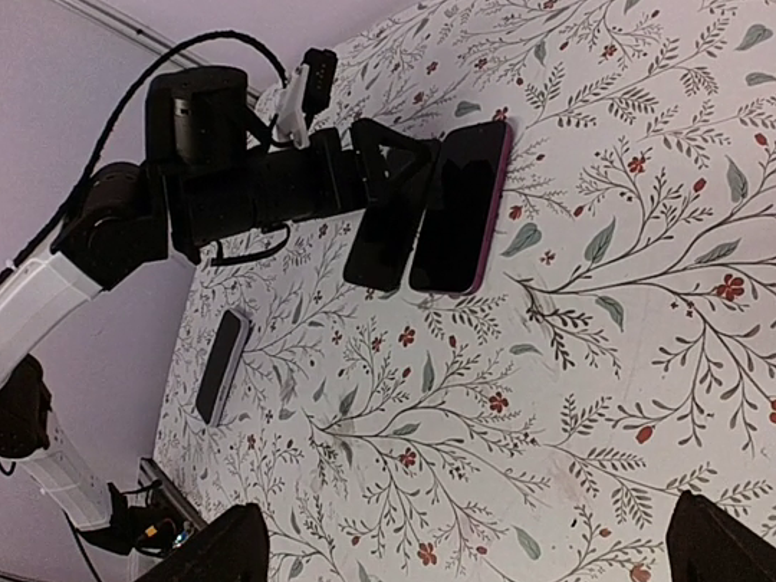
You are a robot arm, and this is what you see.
<question>The floral table cover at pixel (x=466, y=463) and the black phone at pixel (x=463, y=204), which one is more close to the robot fingers? Tell me briefly.</question>
<answer>The floral table cover is the nearer one.</answer>
